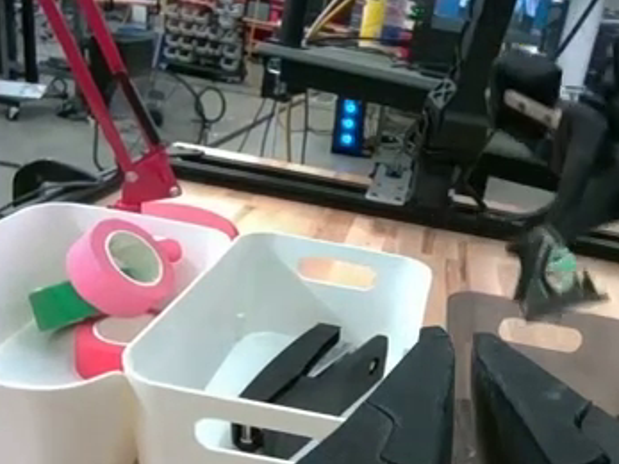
Prompt: How far away from the viewer does point column 338, row 391 sit, in cm?
Response: around 36 centimeters

Prompt: For this photo, is point column 25, row 252 or point column 16, row 9 closer to the camera?
Response: point column 25, row 252

Prompt: Between point column 29, row 306 and point column 84, row 411, which is further from where the shot was taken?
Response: point column 29, row 306

Prompt: Given point column 118, row 106 and point column 100, row 448, return the one closer to the camera.
Response: point column 100, row 448

Prompt: Between point column 118, row 106 and point column 100, row 448, what's the distance, in cm?
Response: around 35 centimeters

